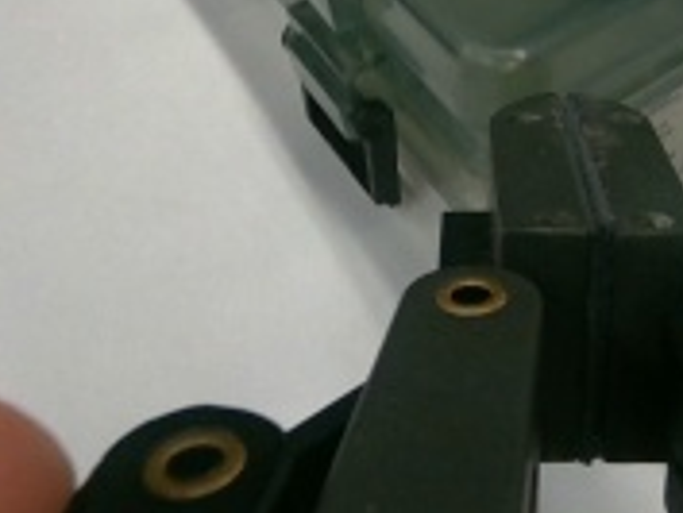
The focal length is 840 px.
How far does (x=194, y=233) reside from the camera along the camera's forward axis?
0.159m

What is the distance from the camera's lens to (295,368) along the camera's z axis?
140 mm

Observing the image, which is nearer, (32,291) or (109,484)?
(109,484)

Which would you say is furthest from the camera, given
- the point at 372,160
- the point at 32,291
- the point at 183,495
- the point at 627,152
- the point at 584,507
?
the point at 32,291

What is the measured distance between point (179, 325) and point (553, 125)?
8.0 centimetres

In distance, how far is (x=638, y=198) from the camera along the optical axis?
0.076m

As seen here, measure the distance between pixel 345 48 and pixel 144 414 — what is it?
0.065 m

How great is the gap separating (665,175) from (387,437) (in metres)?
0.042

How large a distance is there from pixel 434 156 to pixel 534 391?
7.7cm

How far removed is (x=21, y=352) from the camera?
0.153 m

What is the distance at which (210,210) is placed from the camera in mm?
161

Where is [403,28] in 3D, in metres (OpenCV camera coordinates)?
(0.009, -0.032, 0.116)

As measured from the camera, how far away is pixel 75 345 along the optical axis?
15.1 centimetres

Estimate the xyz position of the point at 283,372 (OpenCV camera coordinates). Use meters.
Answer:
(-0.008, 0.018, 0.140)

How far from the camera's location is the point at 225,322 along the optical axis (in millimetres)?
147

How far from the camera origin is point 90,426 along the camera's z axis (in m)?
0.143

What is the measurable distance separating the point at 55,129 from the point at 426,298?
129 mm

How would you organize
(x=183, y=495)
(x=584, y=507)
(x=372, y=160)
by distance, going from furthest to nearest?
(x=372, y=160) > (x=584, y=507) > (x=183, y=495)

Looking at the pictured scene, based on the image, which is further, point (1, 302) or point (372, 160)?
point (1, 302)

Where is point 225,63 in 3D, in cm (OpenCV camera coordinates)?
(-2.3, -4.1, 18.1)

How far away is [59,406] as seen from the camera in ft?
0.478

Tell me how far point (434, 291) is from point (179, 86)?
0.121 meters

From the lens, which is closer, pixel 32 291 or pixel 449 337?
pixel 449 337
